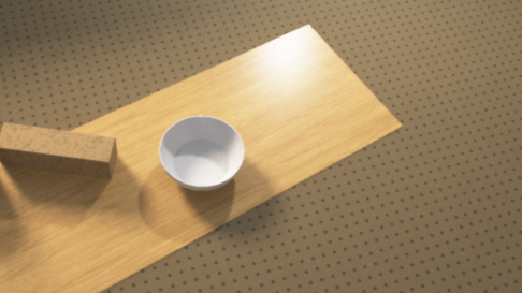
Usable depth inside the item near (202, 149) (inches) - 1.3 inches
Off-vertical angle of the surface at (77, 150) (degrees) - 90°
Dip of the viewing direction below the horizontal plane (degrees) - 56°
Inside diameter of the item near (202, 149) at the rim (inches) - 4.7 inches
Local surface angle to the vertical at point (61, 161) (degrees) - 1°
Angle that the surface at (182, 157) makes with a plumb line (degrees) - 90°
